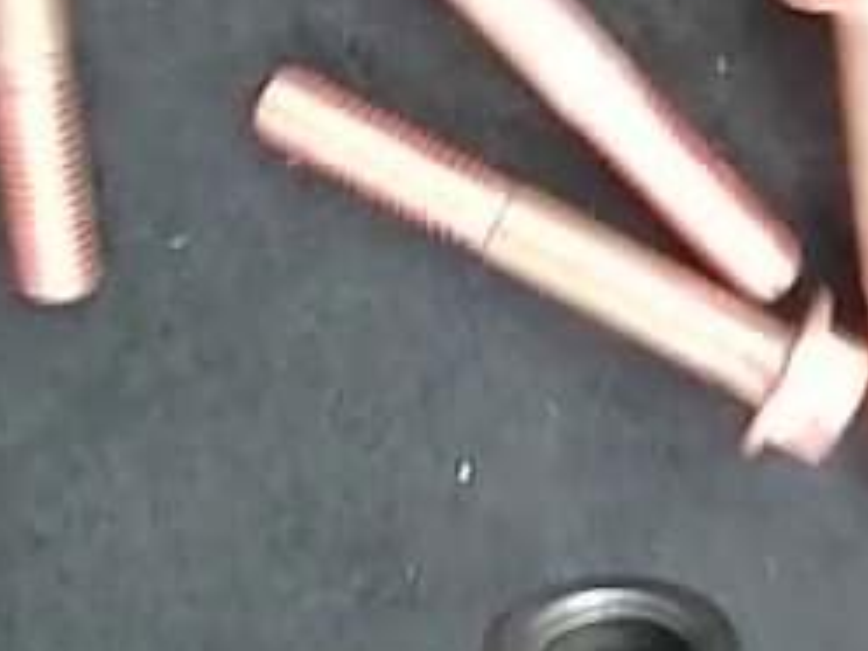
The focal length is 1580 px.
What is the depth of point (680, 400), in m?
0.205
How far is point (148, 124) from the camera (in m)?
0.190
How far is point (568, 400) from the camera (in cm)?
20.5
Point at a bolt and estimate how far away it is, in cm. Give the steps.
Position in the image: (803, 379)
Edges: (327, 80), (852, 416)
Size in the image = √((852 − 327)² + (416 − 80)²) = 623 px
Real size ≈ 7.5 cm
Distance = focal length × real size ÷ size in the image = 1580 × 7.5 ÷ 623 = 19.0 cm
